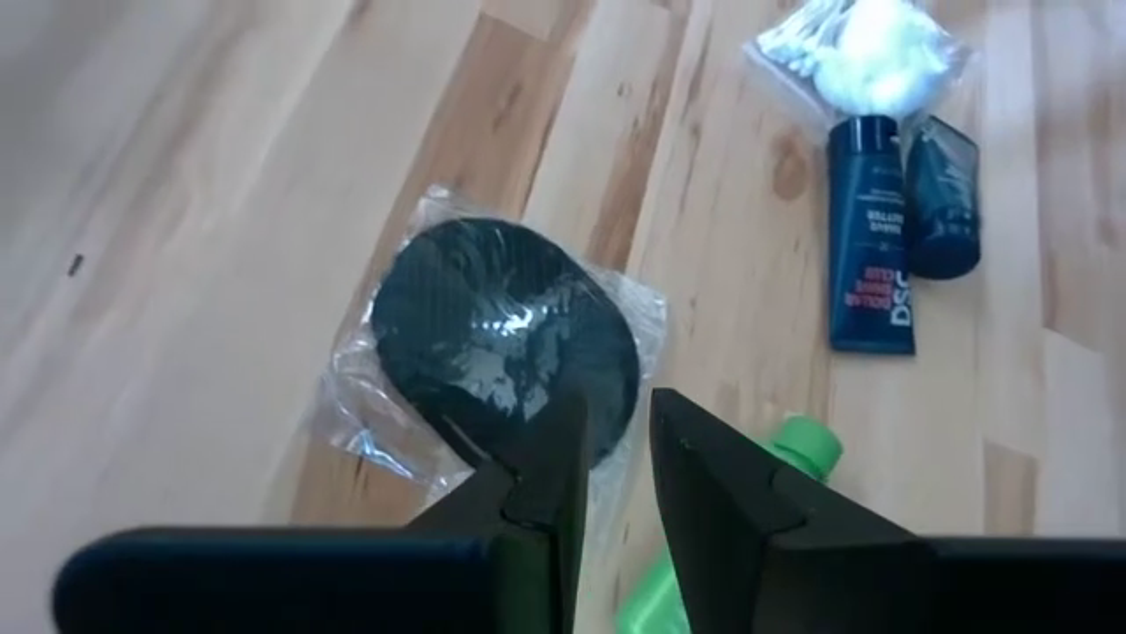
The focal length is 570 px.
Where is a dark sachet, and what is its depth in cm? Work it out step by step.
Location: (870, 236)
Edges: (857, 119), (872, 352)
Apparent span = √((872 - 857)² + (352 - 119)²) = 233 px
Actual span ≈ 10.3 cm
Distance from the camera = focal length · actual span / apparent span = 570 · 10.3 / 233 = 25.2 cm
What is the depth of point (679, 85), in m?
0.255
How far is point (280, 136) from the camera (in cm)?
19.3
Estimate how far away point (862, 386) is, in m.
0.240
